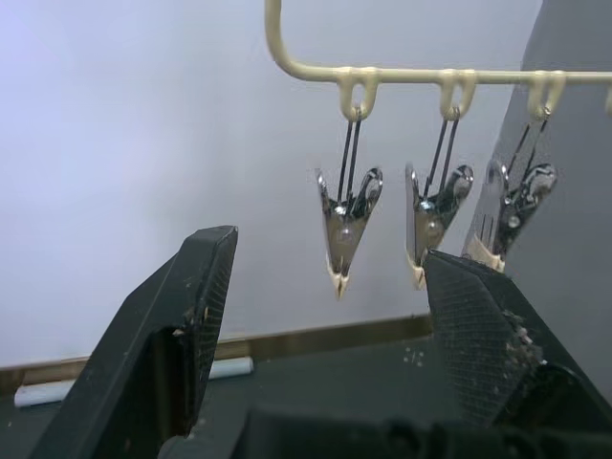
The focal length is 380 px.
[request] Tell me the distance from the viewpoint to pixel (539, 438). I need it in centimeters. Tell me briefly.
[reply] The distance between the lens and pixel (539, 438) is 5.0 cm.
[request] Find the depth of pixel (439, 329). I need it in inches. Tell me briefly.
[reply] Pixel (439, 329) sits 3.8 in from the camera.
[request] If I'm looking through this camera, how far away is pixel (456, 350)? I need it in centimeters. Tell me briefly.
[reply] From the lens, pixel (456, 350) is about 8.4 cm away.
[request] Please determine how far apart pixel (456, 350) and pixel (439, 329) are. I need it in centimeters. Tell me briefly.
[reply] The straight-line distance between pixel (456, 350) and pixel (439, 329) is 1.1 cm.
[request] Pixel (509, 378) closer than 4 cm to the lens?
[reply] nope
